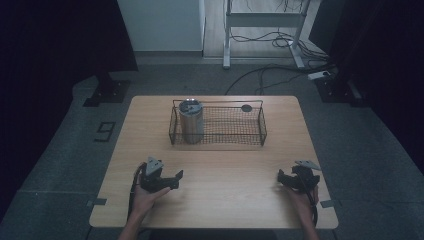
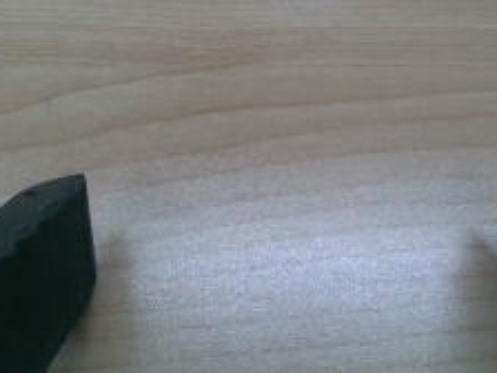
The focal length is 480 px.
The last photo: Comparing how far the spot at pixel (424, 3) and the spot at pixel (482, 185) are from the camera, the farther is the spot at pixel (424, 3).
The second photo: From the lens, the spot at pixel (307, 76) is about 15 cm away.
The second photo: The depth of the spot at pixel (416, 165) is 13 cm.
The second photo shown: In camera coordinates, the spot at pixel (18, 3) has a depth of 16 cm.
